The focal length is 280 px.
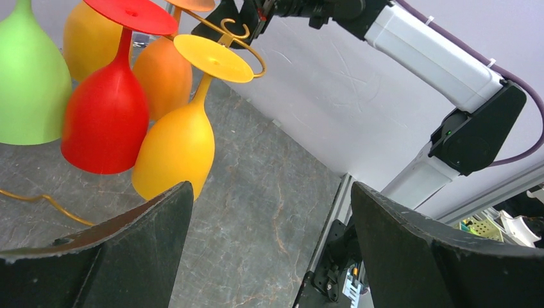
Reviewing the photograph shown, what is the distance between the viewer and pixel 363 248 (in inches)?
5.06

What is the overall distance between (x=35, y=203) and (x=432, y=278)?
520mm

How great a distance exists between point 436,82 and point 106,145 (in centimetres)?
41.4

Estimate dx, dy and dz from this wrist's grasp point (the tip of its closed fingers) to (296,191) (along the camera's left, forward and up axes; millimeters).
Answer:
(-54, 562, -75)

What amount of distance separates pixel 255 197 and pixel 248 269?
165mm

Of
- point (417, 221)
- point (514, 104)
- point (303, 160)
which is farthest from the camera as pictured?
point (303, 160)

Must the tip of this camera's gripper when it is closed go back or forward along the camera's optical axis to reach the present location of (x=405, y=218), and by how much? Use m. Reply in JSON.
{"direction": "back", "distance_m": 0.055}

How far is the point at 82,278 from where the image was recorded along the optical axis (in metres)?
0.063

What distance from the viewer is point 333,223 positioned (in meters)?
0.698

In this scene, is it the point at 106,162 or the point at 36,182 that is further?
the point at 36,182

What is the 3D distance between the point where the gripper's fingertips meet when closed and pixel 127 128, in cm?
20.7

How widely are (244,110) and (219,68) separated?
0.572 metres

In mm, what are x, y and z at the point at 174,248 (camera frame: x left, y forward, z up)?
(44, 120, -40)

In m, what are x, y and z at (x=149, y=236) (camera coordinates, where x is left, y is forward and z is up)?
(0.044, 0.096, -0.029)

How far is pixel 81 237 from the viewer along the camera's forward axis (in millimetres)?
78

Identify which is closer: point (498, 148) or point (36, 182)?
point (498, 148)

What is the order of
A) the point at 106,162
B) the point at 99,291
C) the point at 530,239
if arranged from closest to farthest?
the point at 99,291, the point at 106,162, the point at 530,239

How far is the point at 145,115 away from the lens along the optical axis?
0.973 feet

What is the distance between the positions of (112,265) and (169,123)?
225 mm

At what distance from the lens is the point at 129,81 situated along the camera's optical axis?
0.271 m

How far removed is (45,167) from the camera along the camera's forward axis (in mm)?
441

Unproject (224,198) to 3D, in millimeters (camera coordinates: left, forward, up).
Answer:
(110, 584, -92)

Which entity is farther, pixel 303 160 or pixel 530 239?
pixel 530 239

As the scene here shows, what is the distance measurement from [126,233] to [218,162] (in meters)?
0.559

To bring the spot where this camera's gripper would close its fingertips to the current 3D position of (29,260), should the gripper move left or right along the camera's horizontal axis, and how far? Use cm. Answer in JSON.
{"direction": "left", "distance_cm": 4.3}

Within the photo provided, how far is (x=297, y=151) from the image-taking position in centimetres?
81.8

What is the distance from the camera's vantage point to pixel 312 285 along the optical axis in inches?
22.09
